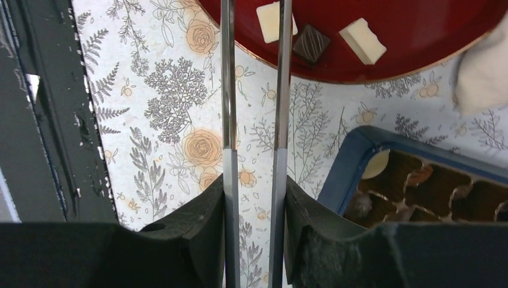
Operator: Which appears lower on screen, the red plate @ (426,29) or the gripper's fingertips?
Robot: the gripper's fingertips
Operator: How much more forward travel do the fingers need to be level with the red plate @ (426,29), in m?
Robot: 0.128 m
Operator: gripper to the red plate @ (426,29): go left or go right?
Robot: right
